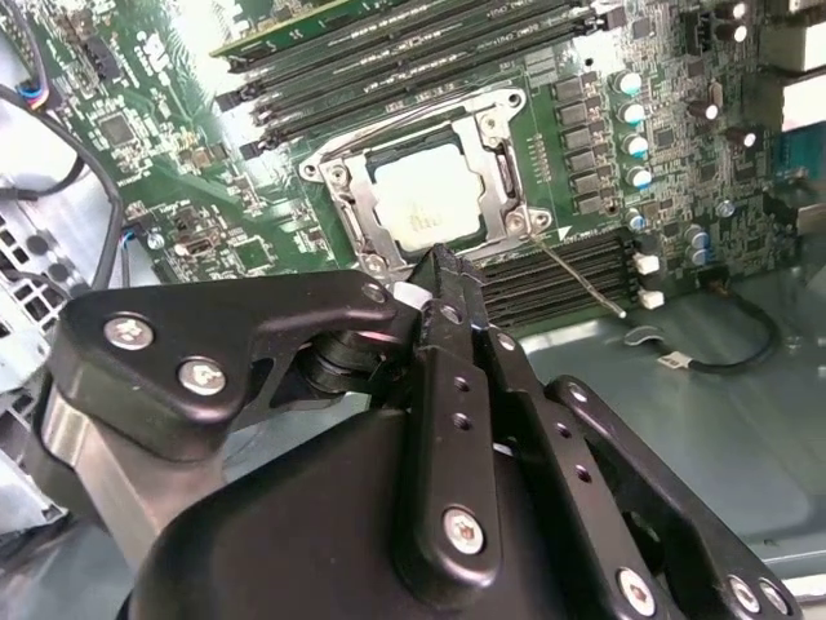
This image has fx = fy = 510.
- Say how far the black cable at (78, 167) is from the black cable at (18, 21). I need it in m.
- 0.059 metres.
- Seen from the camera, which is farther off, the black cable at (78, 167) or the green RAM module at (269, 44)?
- The black cable.
